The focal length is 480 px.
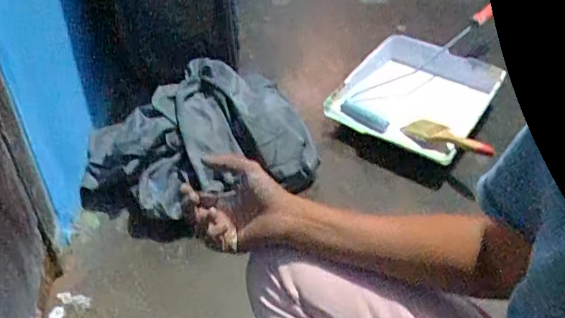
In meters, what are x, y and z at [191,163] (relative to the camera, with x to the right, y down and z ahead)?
(-0.162, 0.008, 0.859)

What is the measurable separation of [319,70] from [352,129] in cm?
43.4

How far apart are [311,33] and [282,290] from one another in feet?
3.132

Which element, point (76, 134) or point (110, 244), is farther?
point (76, 134)

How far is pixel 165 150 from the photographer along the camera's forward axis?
2.867ft

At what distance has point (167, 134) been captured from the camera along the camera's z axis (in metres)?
0.870

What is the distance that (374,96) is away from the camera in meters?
1.101

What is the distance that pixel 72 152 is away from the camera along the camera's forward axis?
3.214 ft

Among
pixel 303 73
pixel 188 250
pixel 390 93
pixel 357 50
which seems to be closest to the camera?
pixel 188 250

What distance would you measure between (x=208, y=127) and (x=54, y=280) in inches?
13.98

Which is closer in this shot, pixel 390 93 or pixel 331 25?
pixel 390 93

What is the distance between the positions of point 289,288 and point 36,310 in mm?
357

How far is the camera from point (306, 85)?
4.459 feet

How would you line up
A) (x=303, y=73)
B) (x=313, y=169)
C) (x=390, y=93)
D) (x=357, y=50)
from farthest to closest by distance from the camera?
(x=357, y=50), (x=303, y=73), (x=390, y=93), (x=313, y=169)

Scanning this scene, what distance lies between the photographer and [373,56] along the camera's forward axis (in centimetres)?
117.2

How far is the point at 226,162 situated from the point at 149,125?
0.373m

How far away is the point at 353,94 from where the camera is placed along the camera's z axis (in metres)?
1.089

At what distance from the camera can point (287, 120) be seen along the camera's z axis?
3.013 ft

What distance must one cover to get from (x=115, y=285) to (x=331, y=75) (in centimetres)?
92.7

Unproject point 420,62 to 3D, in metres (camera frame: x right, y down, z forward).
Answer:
(0.340, -0.238, 1.182)

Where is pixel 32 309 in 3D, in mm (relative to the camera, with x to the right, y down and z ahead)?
(-317, 190, 610)

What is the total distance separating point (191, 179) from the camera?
0.857 m

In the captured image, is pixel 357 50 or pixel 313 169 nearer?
pixel 313 169
